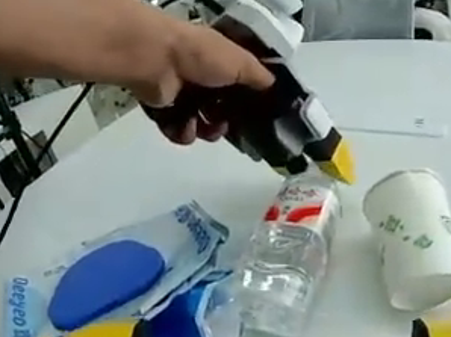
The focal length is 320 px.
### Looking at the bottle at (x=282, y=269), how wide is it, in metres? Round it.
From the image, the width of the bottle at (x=282, y=269) is estimated at 0.06 m.

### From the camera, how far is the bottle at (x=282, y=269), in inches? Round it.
The z-distance from the camera to the bottle at (x=282, y=269) is 8 in.

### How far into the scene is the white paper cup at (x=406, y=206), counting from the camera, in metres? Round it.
The distance between the lens and the white paper cup at (x=406, y=206) is 0.21 m.

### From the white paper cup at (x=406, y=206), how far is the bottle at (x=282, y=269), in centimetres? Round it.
Taking depth into account, the white paper cup at (x=406, y=206) and the bottle at (x=282, y=269) are 9 cm apart.

